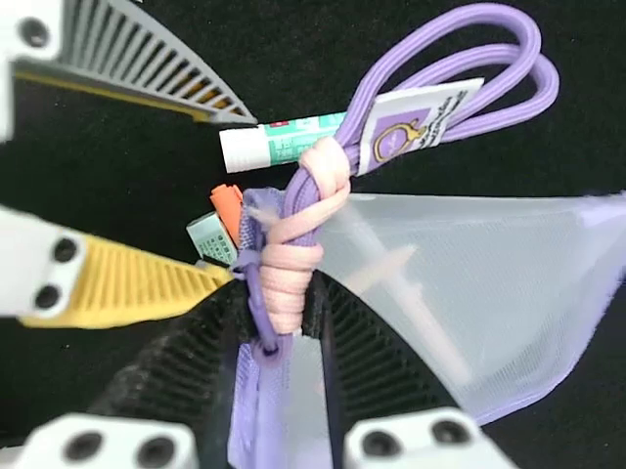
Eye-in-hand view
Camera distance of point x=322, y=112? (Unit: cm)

Looks like 22.9 cm.

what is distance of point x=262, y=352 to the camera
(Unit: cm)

Somewhere near 11.6 cm.

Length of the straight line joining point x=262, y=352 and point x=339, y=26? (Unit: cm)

That's roughly 17.5 cm.

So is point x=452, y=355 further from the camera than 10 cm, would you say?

yes

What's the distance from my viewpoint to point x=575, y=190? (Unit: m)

Roughly 0.261 m.

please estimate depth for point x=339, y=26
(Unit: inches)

Depth: 8.8 in.

